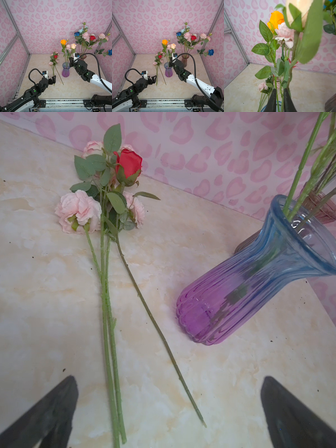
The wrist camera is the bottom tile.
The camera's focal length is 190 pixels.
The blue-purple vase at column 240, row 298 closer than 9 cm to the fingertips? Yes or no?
no
